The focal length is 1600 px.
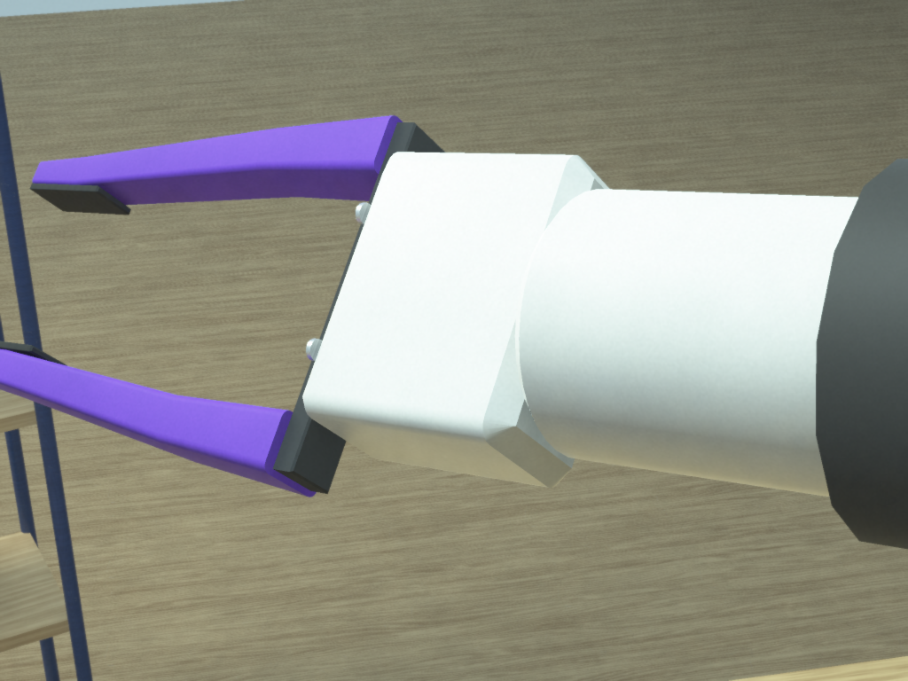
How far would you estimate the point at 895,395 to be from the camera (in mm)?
260

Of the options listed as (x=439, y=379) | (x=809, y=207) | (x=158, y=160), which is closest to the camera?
(x=809, y=207)

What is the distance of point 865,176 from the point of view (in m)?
3.246

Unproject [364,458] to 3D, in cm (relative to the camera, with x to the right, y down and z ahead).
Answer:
(-12.6, 16.8, 227.5)

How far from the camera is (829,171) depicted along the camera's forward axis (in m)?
3.274

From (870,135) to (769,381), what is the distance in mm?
3329

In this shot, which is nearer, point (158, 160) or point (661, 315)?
point (661, 315)

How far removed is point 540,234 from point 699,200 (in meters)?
0.037

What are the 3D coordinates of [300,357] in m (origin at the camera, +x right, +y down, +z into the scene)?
(-0.246, 0.028, 2.568)

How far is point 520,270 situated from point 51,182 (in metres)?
0.172

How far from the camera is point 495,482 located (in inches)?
86.96

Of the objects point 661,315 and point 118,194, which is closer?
point 661,315

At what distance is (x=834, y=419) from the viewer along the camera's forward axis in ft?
0.878

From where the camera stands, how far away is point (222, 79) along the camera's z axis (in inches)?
155.60

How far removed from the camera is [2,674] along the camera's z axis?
1852 millimetres

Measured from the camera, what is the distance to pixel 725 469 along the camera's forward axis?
0.986ft

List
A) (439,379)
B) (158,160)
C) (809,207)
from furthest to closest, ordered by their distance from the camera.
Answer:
(158,160) → (439,379) → (809,207)

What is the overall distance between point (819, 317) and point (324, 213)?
9.458 feet

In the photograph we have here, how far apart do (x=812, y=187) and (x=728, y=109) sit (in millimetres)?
514

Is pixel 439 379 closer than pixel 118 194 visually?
Yes

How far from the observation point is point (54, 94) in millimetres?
3872

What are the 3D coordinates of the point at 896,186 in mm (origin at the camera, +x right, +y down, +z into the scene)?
(76, -26, 275)

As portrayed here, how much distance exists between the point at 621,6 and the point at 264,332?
2202 mm
